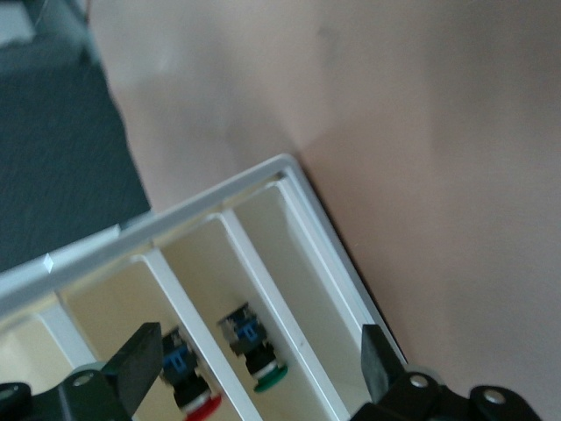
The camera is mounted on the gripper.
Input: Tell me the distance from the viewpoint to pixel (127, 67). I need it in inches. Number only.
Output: 20.2
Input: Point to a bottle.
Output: No bottle visible
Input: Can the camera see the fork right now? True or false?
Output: False
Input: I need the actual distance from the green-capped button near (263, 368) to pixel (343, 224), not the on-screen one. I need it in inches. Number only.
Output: 6.2
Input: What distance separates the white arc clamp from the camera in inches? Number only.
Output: No white arc clamp visible
